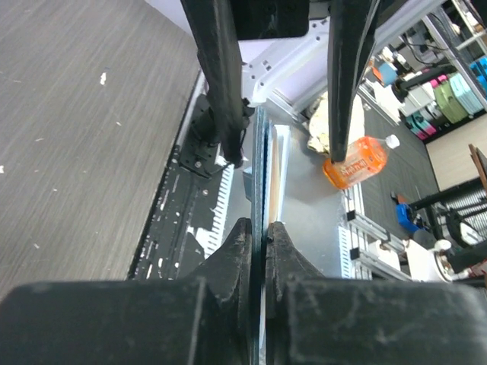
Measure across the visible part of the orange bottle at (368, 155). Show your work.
Physical size: about 20.3 cm
Opposite edges: (330, 180), (396, 137)
Size in the image = sqrt((396 - 330)^2 + (180 - 137)^2) = 79 px
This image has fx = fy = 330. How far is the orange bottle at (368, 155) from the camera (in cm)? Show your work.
Distance from the camera = focal length * physical size / size in the image = 330 * 20.3 / 79 = 84.8 cm
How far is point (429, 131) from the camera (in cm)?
490.0
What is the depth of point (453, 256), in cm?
92.2
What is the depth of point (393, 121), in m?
1.496
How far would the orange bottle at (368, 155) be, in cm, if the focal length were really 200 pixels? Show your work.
Distance from the camera = focal length * physical size / size in the image = 200 * 20.3 / 79 = 51.4 cm
